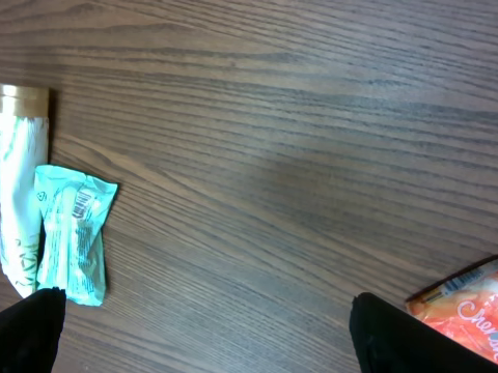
Operator: If you read the photo like a line of Hebrew text, does the tube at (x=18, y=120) come before or after the middle? Format: JSON
Robot: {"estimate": "after"}
Operator: If you were moving the tube instead, would you move it left or right, as the camera sees it, to put it dead centre? Format: JSON
Robot: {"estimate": "right"}
Operator: If we cropped this photo down to only its left half, would the teal packet at (x=76, y=196) still be in it? Format: JSON
Robot: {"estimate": "yes"}
